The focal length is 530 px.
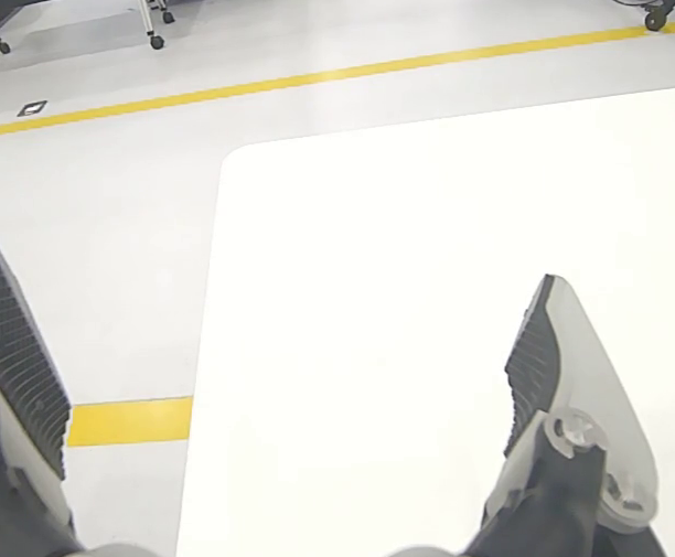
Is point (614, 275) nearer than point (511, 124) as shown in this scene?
Yes

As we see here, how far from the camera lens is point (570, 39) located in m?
2.099

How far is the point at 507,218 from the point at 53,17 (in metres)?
3.614

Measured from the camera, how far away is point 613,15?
7.217 feet

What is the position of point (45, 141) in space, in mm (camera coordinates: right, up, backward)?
(-1181, 554, -1992)

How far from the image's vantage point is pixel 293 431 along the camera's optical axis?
0.310 m

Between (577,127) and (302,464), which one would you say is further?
(577,127)

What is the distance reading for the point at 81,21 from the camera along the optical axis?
9.571 ft

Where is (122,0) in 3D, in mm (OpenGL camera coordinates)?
(-1333, 1741, -3071)

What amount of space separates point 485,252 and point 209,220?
51.00 inches

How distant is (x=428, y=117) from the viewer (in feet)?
6.023

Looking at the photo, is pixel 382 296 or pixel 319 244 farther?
pixel 319 244

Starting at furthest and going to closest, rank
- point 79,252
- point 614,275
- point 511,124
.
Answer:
point 79,252 > point 511,124 > point 614,275

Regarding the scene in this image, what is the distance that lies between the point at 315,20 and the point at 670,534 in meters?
2.638

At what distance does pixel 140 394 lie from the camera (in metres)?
1.173

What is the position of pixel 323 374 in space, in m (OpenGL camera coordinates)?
(-0.009, -0.060, -0.333)

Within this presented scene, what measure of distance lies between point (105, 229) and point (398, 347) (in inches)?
57.93

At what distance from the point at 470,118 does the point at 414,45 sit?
1916 millimetres

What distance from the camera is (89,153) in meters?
1.893

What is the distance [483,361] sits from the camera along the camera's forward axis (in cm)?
33.1

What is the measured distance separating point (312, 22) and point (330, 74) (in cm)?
55.3

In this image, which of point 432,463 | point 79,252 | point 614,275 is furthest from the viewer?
point 79,252

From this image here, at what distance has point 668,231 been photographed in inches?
15.20
